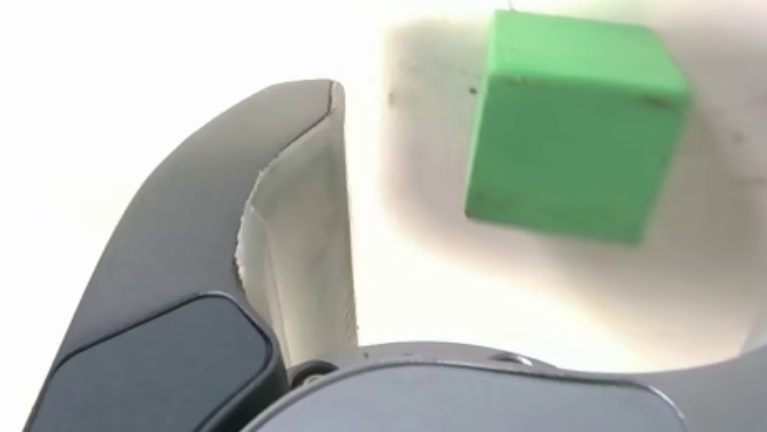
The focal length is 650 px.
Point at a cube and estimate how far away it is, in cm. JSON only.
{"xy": [585, 100], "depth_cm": 13.4}
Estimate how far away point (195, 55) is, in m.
0.19
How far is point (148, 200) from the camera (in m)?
0.09
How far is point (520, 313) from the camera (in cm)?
21.1
